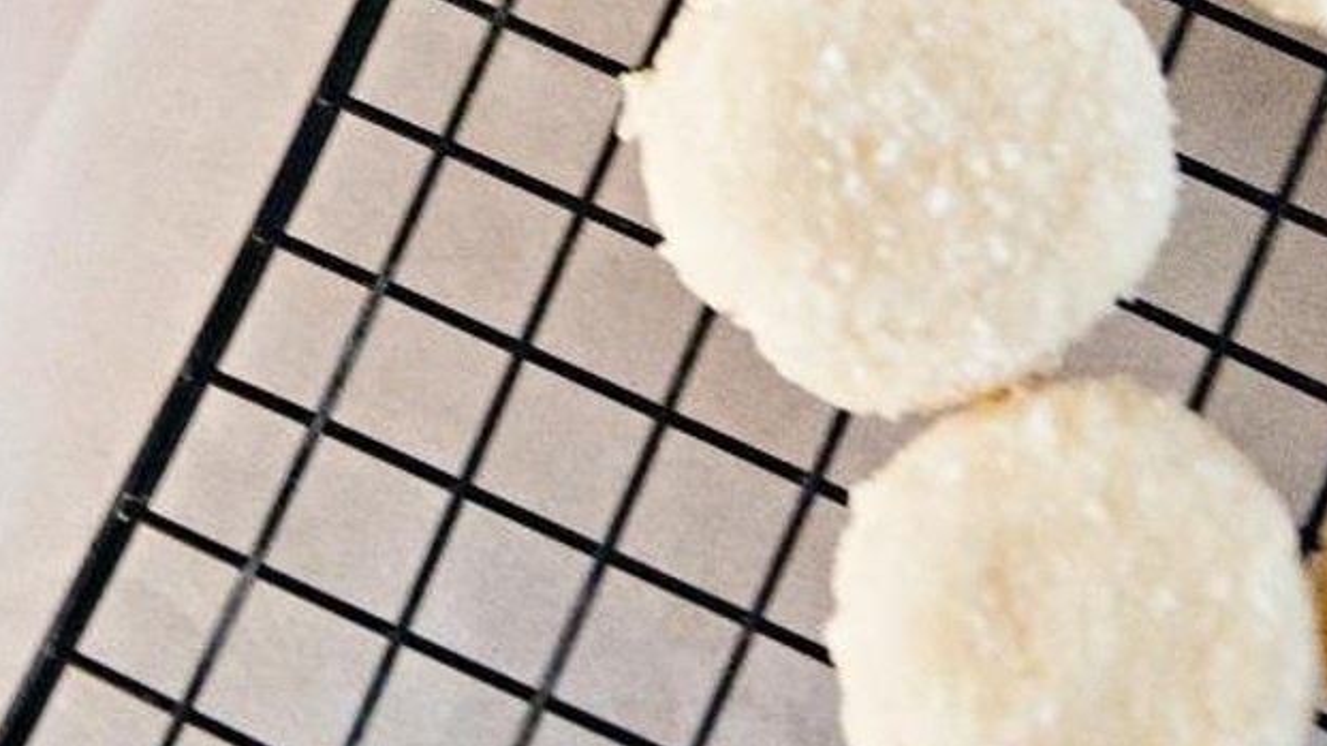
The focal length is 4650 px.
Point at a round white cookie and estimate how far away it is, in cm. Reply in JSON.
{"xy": [902, 142], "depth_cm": 39.8}
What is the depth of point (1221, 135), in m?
0.42
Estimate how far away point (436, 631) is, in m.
0.42
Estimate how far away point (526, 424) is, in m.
0.42
